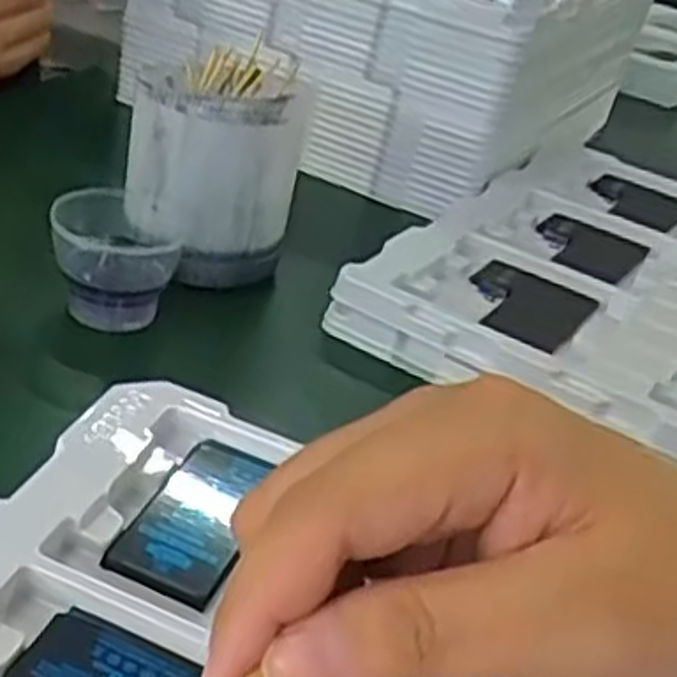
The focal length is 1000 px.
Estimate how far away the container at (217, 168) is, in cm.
51.5
